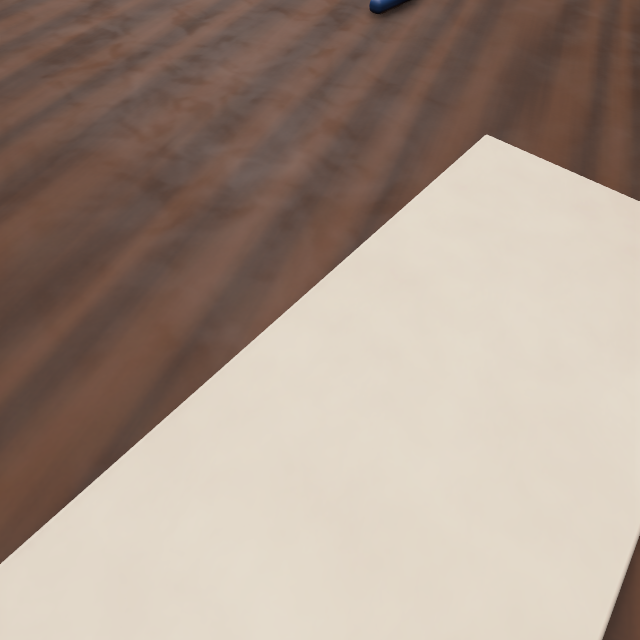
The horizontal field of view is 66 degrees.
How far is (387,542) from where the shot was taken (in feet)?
0.54

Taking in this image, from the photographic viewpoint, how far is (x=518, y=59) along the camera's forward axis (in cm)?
40.6

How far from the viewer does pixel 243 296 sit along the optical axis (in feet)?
0.76

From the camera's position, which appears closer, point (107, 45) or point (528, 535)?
point (528, 535)

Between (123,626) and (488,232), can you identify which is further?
(488,232)

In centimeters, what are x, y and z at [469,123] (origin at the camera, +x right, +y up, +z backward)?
(10.4, 13.7, -34.0)

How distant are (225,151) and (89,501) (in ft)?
0.70

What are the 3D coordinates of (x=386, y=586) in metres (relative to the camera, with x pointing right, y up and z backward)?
(0.021, -0.085, -0.156)

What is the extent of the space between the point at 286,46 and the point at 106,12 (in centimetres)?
15.9

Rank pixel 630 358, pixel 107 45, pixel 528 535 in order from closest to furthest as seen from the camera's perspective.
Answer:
1. pixel 528 535
2. pixel 630 358
3. pixel 107 45

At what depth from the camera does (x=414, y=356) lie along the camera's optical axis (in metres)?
0.21

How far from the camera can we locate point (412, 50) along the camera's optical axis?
0.40 meters

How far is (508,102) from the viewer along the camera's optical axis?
0.36 metres

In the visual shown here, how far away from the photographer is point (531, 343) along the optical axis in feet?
0.72

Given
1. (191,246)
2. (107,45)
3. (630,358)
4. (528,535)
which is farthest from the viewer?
(107,45)

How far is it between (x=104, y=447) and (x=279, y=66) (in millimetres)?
312

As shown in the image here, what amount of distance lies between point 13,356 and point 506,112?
13.52 inches

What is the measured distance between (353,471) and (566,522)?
7.7 centimetres

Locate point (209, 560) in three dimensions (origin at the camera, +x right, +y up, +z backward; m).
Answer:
(-0.036, -0.078, -0.158)

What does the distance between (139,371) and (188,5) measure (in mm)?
379

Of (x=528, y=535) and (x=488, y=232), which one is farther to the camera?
(x=488, y=232)

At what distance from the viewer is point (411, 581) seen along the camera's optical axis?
158 millimetres

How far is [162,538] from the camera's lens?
0.16 meters
